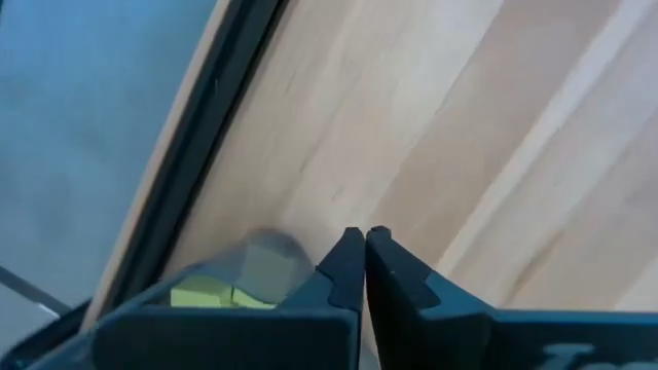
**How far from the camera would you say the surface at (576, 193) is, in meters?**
0.179 meters.

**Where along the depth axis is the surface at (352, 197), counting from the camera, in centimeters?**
19.9 centimeters.

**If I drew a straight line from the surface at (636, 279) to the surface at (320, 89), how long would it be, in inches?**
8.0 inches.

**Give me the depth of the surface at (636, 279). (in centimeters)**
18.0 centimeters.

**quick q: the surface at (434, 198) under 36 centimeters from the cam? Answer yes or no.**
Yes.

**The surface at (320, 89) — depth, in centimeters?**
19.2 centimeters.

